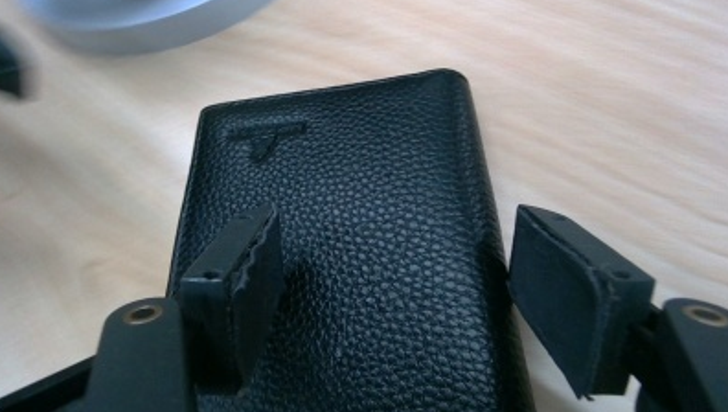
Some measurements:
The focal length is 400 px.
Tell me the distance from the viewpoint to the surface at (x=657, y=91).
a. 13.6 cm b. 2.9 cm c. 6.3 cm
a

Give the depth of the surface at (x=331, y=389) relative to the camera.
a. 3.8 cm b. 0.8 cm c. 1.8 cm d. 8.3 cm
d

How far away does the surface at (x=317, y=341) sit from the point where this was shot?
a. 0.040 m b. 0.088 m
b

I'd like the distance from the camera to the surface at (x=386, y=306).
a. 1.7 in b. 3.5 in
b

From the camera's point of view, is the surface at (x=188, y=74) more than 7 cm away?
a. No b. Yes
b

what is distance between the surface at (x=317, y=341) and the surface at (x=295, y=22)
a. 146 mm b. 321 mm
a

